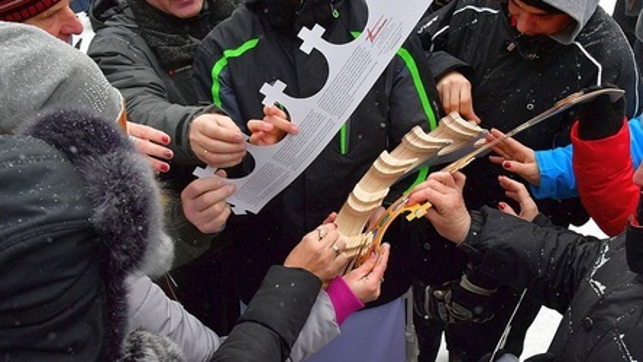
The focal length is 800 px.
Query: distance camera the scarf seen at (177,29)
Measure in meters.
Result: About 1.68 meters
